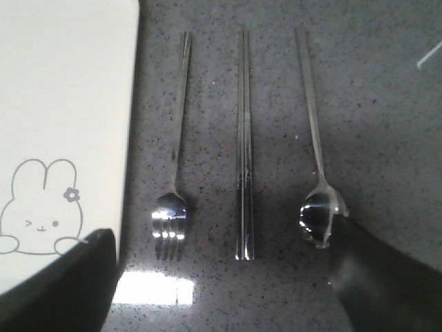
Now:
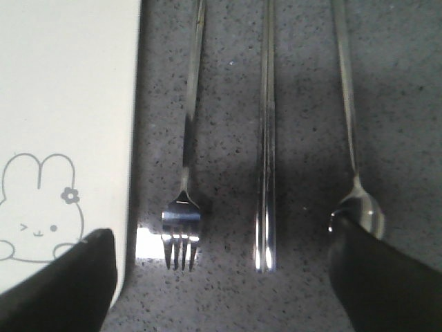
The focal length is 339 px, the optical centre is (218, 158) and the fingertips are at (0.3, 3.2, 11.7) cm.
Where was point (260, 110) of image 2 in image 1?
[238, 120]
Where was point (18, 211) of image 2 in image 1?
[24, 209]
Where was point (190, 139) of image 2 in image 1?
[178, 144]
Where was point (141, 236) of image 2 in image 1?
[134, 230]
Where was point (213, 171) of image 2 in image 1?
[198, 173]
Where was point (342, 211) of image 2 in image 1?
[311, 205]
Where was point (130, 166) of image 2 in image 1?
[125, 168]
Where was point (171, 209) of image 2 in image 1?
[161, 205]
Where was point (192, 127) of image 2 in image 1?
[180, 134]
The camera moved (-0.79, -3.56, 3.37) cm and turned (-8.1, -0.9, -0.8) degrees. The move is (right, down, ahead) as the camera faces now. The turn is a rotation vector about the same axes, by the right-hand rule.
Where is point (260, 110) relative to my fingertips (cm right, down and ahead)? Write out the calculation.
Match in image 1: (238, 120)
Lens distortion: small
Corrected for the turn = (238, 120) rotated by (8.1, 0.9, 0.8) degrees = (245, 71)
Parallax in y = 71 − 110 = -39 px
Pixels from centre = 71 − 158 = -87 px
Depth = (focal length × move down − pixels from centre × move ahead) / parallax = (339 × (-3.56) − (-87) × 3.37) / (-39) = (-1206.84 − (-293.19)) / (-39) = -913.65 / (-39) = 23.4 cm
Right of the camera = (x − centre x) × depth / focal length = (260 − 218) × 23.4 / 339 = 2.9 cm
Down from the camera = (y − centre y) × depth / focal length = (110 − 158) × 23.4 / 339 = -3.3 cm
Offset = (right, down, depth) − fingertips = (2.9, -3.3, 23.4) − (0.3, 3.2, 11.7) = (2.6, -6.5, 11.7) cm
Between the fingers? no
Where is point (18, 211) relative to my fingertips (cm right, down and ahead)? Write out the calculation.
Match in image 1: (24, 209)
Lens distortion: small
Corrected for the turn = (24, 209) rotated by (8.1, 0.9, 0.8) degrees = (33, 158)
Parallax in y = 158 − 211 = -53 px
Pixels from centre = 158 − 158 = 0 px
Depth = (focal length × move down − pixels from centre × move ahead) / parallax = (339 × (-3.56) − 0 × 3.37) / (-53) = (-1206.84 − 0) / (-53) = -1206.84 / (-53) = 22.8 cm
Right of the camera ≈ -13.3 cm
Down from the camera ≈ 3.6 cm
Offset = (right, down, depth) − fingertips = (-13.3, 3.6, 22.8) − (0.3, 3.2, 11.7) = (-13.6, 0.4, 11.1) cm
Between the fingers? no
